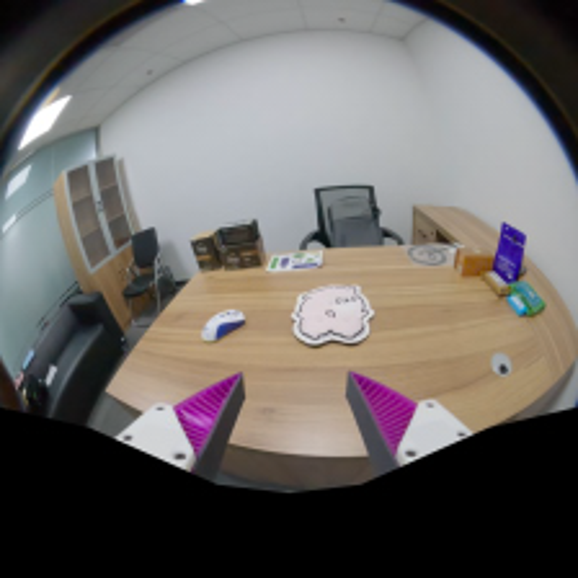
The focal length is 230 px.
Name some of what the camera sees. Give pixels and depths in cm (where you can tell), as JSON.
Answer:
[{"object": "window", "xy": [27, 233]}, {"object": "wooden bookcase", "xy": [99, 220]}, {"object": "black office chair", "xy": [347, 215], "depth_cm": 135.4}, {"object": "wooden worktop", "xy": [388, 362], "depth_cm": 39.0}]

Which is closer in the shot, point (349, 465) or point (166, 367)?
point (349, 465)

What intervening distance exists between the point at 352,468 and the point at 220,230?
816mm

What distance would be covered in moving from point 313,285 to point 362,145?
1.525 metres

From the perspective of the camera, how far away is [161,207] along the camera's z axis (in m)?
2.026

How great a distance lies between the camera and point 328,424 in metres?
0.309

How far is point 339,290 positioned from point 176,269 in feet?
7.645

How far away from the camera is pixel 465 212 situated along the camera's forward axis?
116.7 cm

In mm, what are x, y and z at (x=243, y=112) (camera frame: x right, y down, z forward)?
(-391, -1512, 1460)

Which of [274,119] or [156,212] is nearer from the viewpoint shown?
[274,119]

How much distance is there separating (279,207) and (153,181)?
141.9 cm

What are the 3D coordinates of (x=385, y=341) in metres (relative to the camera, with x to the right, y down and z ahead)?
(0.203, 0.112, 0.436)

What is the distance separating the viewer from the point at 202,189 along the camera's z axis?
189.8 cm

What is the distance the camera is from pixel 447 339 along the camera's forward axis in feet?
1.293

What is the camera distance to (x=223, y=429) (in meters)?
0.100

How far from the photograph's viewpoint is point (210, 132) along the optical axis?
1.583m

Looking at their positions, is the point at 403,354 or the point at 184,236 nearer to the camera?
the point at 403,354

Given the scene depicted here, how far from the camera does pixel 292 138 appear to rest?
1567 millimetres
